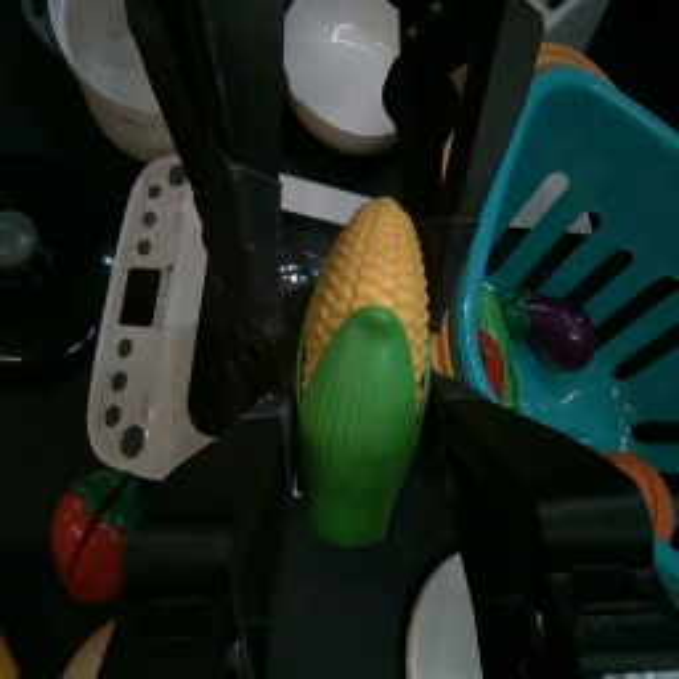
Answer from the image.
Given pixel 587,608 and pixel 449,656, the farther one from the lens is pixel 449,656.
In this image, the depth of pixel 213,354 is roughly 24.8 centimeters.
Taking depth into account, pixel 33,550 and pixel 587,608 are 27.1 centimeters apart.
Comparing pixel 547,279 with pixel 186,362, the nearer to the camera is pixel 186,362.
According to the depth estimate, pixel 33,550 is 22.9 centimeters from the camera.
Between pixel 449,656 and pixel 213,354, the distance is 20.6 centimeters.
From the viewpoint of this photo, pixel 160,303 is 24.9 centimeters away.
